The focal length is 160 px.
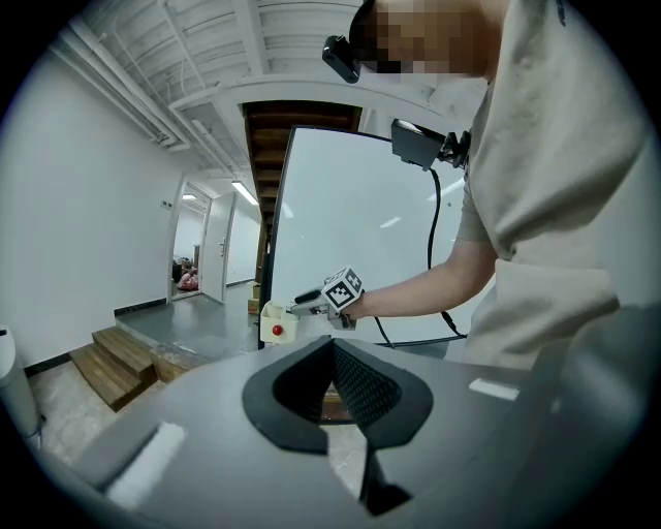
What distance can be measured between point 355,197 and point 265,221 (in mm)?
2528

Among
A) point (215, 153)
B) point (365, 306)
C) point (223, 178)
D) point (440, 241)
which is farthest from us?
point (223, 178)

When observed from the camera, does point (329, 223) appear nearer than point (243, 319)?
Yes

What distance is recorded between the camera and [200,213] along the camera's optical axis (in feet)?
13.096

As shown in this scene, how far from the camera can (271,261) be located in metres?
0.531

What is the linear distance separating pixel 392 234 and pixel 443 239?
0.850 feet

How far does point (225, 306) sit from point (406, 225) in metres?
2.874

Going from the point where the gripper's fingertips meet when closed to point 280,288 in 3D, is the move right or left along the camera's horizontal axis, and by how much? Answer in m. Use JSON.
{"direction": "left", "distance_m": 0.185}

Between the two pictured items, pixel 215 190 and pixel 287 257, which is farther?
pixel 215 190

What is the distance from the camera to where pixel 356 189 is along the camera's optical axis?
56.7 centimetres

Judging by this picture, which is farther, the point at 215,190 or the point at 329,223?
the point at 215,190

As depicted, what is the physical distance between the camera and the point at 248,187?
2.971 m

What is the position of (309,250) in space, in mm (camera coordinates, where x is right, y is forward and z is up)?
(-75, 547, 47)

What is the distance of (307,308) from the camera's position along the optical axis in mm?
390

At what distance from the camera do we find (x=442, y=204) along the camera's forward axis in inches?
23.74

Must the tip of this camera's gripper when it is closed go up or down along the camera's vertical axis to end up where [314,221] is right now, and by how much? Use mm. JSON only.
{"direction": "up", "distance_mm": 206}

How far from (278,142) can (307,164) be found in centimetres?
157.8

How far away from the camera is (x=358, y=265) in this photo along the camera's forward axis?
1.847 ft

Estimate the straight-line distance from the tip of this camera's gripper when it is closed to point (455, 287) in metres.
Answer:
0.315

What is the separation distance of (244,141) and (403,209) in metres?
2.253

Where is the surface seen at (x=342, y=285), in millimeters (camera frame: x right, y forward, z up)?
(27, 346, -49)

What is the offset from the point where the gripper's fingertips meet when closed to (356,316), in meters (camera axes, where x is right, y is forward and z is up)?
(0.062, 0.289, -0.088)

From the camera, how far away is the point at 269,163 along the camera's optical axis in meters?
1.830

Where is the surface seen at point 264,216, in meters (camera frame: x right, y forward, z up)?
(-1.203, 2.682, 0.871)

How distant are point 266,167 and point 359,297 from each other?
2.351 metres

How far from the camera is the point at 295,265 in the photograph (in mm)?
542

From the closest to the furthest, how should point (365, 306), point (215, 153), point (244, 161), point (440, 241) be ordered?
point (365, 306)
point (440, 241)
point (215, 153)
point (244, 161)
